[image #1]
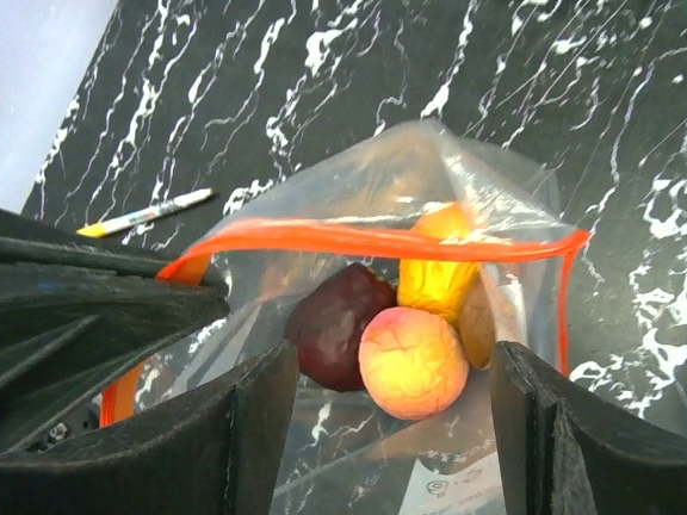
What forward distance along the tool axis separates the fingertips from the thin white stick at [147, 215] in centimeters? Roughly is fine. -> 28
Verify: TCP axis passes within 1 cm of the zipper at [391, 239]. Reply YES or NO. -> NO.
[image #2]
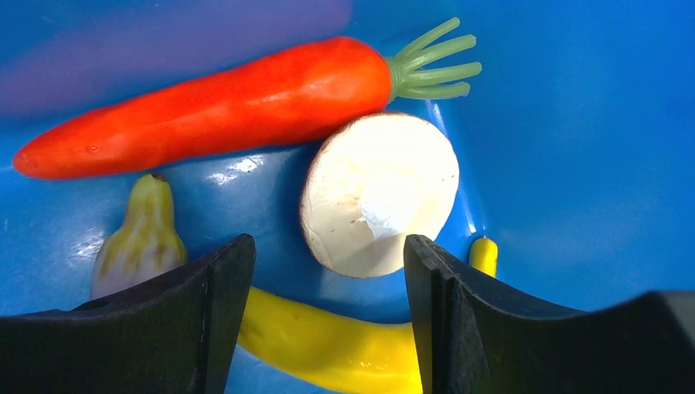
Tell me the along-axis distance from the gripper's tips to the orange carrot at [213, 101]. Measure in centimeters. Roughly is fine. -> 3
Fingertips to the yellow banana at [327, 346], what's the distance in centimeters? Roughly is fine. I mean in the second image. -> 4
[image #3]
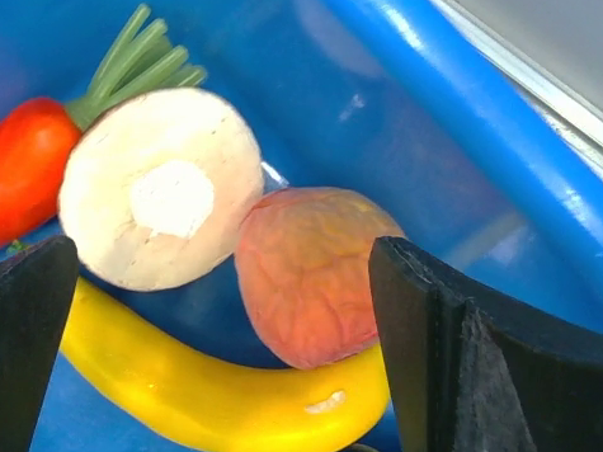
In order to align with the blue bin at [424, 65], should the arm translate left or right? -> right
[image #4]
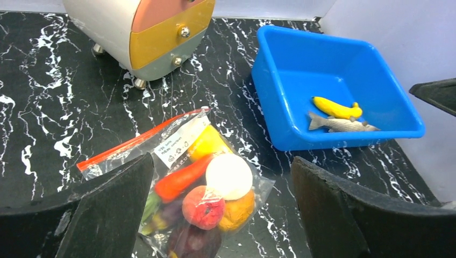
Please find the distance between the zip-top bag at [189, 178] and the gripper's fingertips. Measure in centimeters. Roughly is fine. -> 24
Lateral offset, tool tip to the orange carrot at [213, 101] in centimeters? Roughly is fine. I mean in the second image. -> 4 to the left
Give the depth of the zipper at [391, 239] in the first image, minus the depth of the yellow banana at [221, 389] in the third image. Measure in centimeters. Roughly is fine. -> -5
